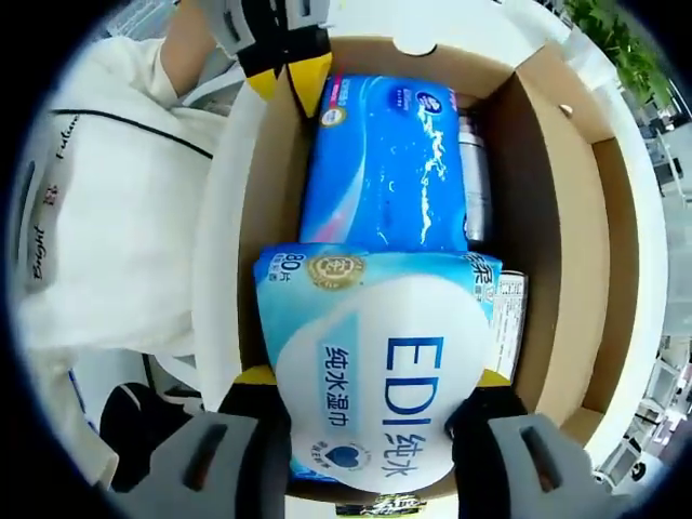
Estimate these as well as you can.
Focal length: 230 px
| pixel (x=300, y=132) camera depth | 5.1 inches |
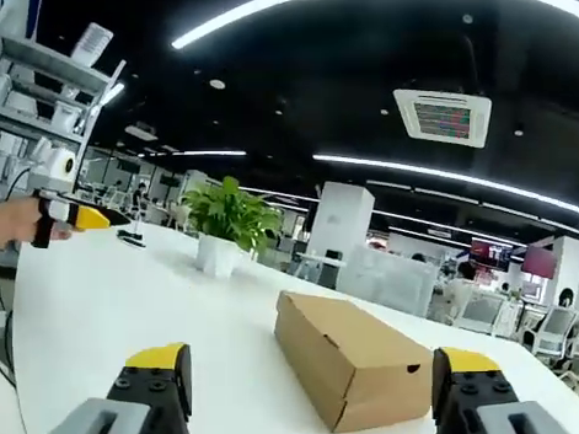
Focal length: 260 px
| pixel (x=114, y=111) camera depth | 160.6 inches |
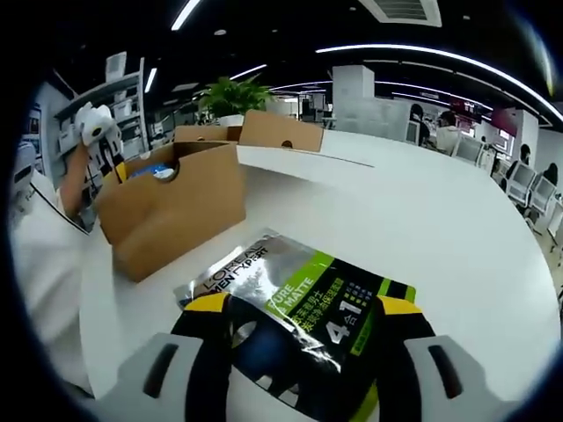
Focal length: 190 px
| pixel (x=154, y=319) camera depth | 4.5 inches |
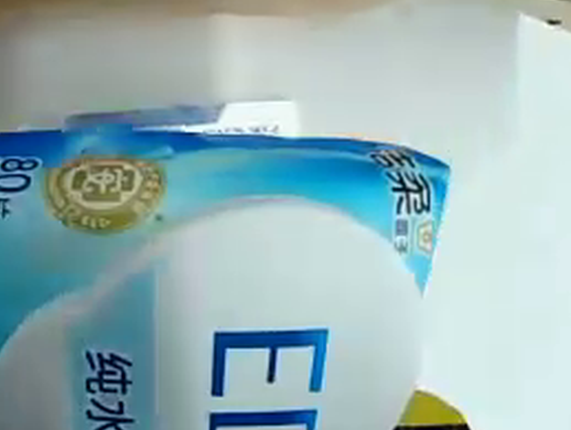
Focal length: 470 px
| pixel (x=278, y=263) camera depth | 2.8 inches |
